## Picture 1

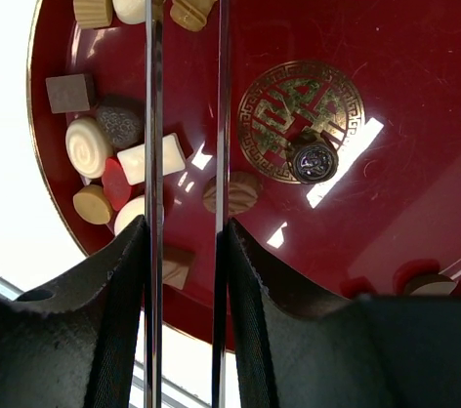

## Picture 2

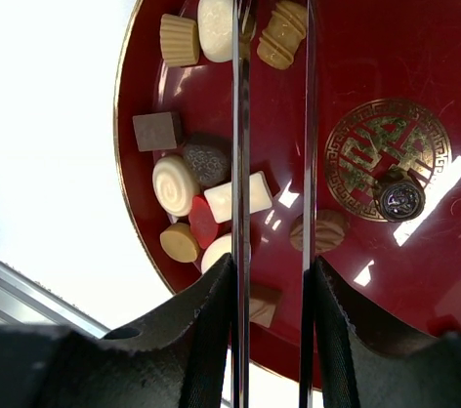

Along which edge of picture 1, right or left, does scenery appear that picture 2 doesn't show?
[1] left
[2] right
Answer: 2
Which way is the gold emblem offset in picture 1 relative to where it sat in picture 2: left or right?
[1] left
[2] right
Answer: 1
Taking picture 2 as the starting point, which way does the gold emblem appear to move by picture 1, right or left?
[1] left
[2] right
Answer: 1
